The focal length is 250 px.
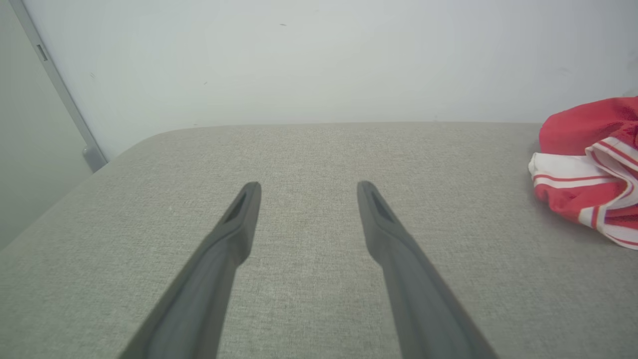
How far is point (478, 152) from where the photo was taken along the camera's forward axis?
13.40 inches

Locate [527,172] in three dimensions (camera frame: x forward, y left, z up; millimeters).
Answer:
(294, -263, 1)

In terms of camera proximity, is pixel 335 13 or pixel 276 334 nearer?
pixel 276 334

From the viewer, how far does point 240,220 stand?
8.3cm

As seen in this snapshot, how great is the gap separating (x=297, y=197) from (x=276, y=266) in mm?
86

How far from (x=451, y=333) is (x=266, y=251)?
18.9 cm

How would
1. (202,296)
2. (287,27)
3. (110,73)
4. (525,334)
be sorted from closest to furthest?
(202,296) < (525,334) < (287,27) < (110,73)

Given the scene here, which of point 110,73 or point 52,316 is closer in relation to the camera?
point 52,316

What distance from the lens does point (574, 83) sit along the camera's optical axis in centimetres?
55.1

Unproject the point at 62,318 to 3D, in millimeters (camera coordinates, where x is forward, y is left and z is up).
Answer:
(181, 204, -117)

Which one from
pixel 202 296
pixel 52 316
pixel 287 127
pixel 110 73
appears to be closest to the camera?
pixel 202 296

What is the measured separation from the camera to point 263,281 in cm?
19.7

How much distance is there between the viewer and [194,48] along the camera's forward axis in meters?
0.563

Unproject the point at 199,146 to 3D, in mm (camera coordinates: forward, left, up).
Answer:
(406, 197, 43)

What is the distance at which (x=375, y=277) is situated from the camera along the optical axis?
0.196 metres

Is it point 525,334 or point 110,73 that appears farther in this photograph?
point 110,73

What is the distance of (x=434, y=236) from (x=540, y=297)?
8.7 centimetres

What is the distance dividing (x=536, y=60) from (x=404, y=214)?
0.589 meters

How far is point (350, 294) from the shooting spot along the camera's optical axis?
0.186 meters

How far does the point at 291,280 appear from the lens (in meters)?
0.197

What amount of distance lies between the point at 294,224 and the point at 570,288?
0.770 feet

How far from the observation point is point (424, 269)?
62mm

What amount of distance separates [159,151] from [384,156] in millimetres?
365
